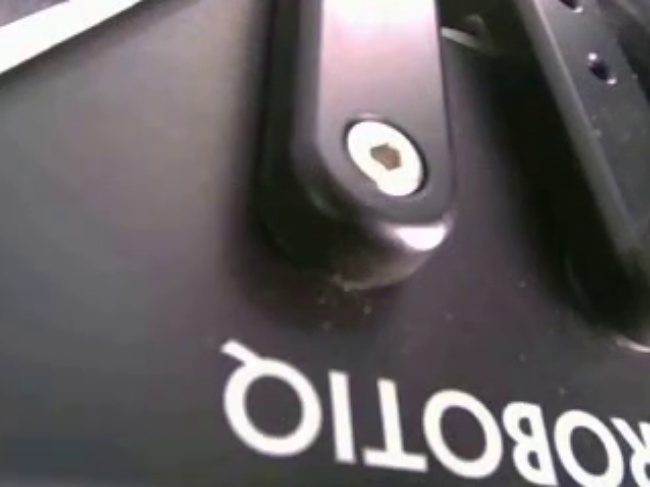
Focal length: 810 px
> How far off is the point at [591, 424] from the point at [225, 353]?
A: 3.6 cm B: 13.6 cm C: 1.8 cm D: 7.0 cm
A
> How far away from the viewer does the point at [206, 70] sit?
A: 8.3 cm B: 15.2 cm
A
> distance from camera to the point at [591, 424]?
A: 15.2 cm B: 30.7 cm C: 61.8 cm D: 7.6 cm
D
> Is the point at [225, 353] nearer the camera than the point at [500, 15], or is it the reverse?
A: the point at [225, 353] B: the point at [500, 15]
A
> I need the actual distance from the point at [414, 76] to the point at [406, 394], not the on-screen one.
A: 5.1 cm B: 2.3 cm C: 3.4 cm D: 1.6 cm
C
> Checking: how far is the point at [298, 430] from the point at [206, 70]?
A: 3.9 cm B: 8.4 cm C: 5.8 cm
A
